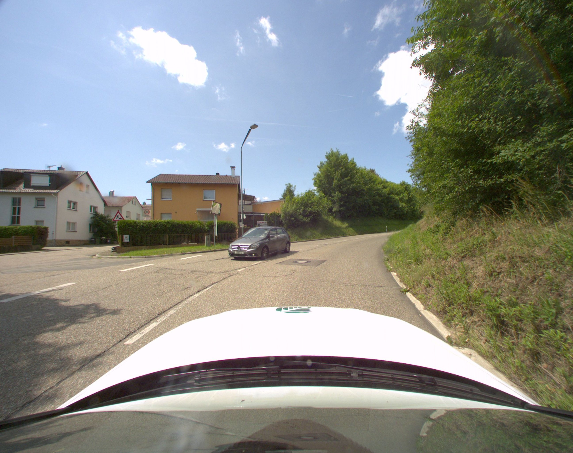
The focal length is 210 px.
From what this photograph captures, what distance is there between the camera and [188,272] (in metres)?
7.11

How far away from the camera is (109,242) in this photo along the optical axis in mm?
32503

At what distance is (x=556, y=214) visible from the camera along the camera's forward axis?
3134 millimetres

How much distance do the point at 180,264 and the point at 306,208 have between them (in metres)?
20.7

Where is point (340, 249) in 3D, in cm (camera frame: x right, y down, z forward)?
(309, 148, 1312)

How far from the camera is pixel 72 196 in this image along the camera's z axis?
2884 centimetres

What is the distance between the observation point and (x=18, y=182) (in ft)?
88.6

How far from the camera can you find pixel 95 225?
106 ft

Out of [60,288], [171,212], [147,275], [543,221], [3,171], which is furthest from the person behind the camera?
[3,171]

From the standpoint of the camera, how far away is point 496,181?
14.1 ft

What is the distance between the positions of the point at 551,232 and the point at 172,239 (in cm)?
1796

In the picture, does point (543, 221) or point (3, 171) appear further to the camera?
point (3, 171)

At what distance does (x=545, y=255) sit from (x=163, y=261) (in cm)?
1135

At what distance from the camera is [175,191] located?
24110 mm

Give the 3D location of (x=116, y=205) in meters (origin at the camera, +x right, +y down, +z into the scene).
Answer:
(-32.41, -3.64, 39.88)

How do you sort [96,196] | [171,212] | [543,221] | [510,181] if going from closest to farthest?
[543,221], [510,181], [171,212], [96,196]

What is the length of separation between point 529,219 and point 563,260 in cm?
181

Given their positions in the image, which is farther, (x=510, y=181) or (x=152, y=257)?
(x=152, y=257)

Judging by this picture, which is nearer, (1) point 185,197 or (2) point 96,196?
(1) point 185,197

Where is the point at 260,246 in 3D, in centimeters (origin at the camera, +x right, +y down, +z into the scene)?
(-138, 100, 1002)

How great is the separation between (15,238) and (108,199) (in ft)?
81.0

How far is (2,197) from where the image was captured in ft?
83.6

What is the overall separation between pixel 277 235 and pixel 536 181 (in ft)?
30.1
